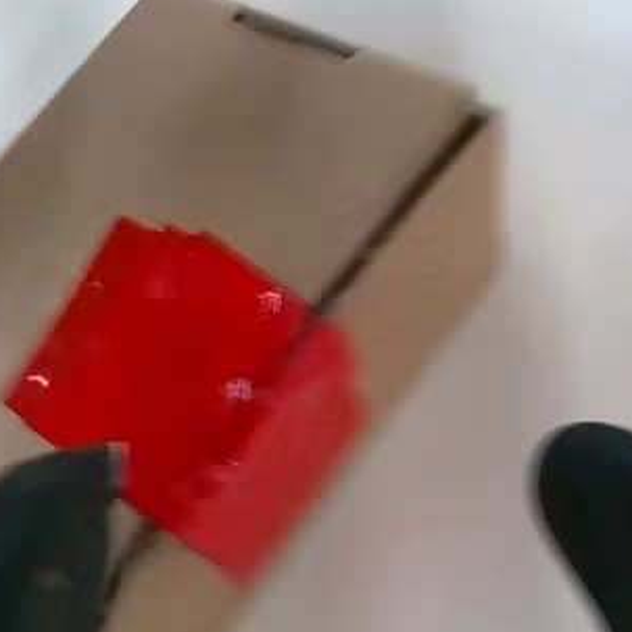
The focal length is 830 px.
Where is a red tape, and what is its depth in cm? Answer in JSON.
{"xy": [180, 355], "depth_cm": 13.2}
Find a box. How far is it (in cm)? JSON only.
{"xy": [343, 167], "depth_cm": 13.9}
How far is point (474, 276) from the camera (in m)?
0.17
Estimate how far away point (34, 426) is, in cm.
13.6
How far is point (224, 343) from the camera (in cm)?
13.1
